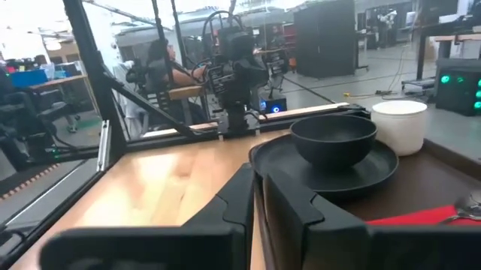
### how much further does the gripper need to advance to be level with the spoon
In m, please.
0.172 m

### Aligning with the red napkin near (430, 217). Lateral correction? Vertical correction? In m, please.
Right: 0.229 m, down: 0.148 m

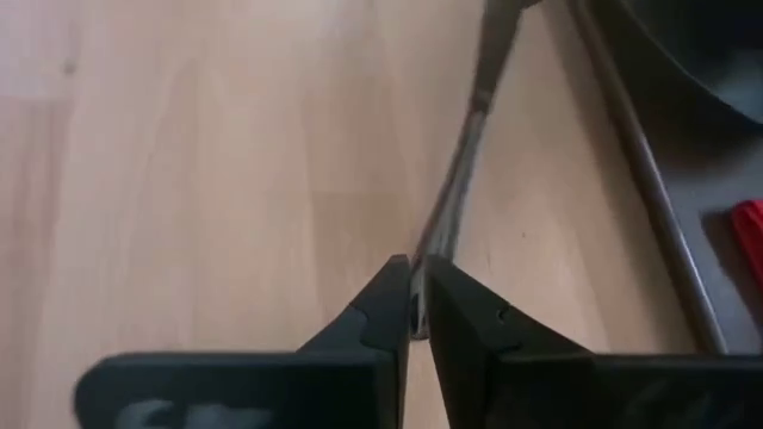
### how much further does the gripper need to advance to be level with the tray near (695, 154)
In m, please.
0.158 m

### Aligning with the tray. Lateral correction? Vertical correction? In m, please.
Right: 0.199 m, up: 0.003 m

